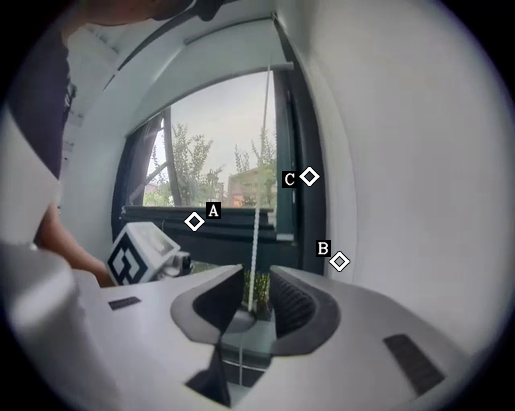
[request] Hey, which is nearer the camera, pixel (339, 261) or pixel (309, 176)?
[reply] pixel (339, 261)
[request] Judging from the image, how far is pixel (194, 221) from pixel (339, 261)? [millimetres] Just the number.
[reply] 287
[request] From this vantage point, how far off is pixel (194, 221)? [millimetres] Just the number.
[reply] 265
